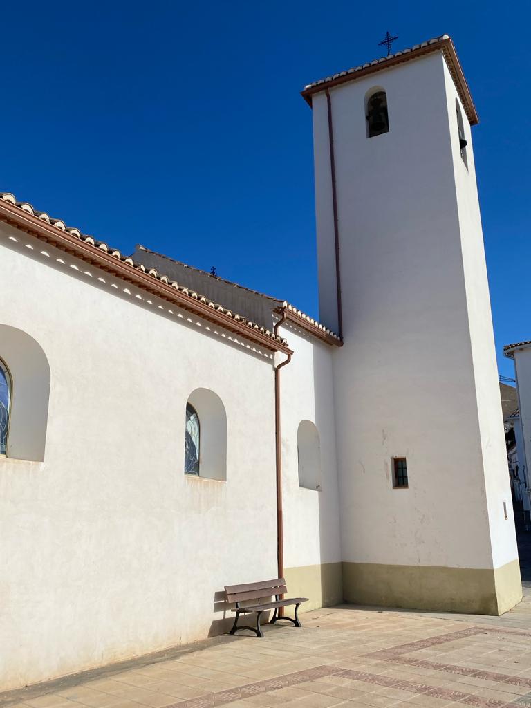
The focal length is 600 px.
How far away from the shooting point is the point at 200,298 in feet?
28.9

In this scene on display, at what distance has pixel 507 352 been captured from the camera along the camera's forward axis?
82.2 ft

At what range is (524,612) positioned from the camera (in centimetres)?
1078

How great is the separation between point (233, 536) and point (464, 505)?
4806 mm

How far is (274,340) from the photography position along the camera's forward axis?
10.5m

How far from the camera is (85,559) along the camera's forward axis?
651 cm

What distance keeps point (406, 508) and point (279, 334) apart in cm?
430

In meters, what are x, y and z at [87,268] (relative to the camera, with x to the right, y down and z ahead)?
(-2.11, -1.01, 7.07)

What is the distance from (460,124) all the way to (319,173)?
3.70 meters

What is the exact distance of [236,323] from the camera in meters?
9.52

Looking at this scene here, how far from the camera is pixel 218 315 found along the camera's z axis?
9117mm

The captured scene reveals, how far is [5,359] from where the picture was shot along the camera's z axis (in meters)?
6.45

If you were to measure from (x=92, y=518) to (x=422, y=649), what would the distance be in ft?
14.9

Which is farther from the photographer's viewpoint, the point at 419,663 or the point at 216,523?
the point at 216,523

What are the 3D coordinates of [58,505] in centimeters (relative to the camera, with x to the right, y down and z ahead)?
(-219, 160, 629)

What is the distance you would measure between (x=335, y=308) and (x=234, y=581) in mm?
6768

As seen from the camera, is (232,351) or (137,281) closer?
(137,281)

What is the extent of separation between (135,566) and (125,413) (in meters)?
1.84

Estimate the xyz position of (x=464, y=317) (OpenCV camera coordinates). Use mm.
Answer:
(4049, -751, 12086)

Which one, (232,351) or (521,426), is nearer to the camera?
(232,351)

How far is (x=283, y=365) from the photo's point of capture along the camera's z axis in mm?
10922

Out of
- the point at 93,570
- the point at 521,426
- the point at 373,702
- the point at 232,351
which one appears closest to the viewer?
the point at 373,702

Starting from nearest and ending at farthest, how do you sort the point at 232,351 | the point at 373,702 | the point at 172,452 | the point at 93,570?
the point at 373,702, the point at 93,570, the point at 172,452, the point at 232,351
